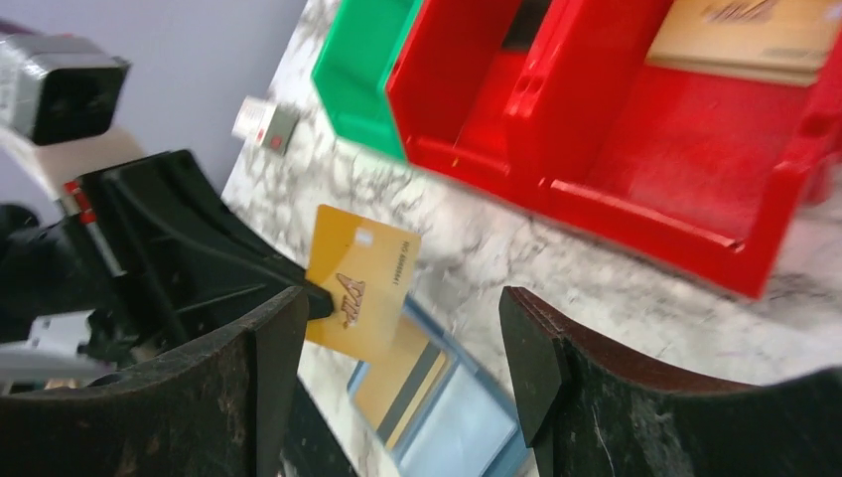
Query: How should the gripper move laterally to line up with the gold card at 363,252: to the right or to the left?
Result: left
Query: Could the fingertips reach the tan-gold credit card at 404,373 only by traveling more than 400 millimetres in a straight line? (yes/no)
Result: no
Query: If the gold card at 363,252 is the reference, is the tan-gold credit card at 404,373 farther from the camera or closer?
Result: farther
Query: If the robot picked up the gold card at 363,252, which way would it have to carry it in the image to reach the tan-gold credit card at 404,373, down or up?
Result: down
